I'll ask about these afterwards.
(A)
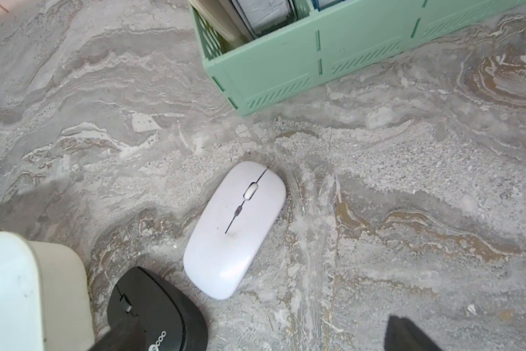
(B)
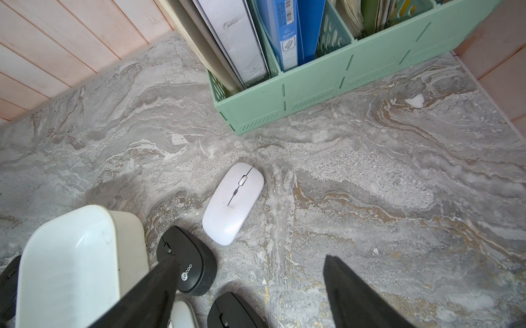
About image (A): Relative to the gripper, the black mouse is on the left.
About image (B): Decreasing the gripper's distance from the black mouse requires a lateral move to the left.
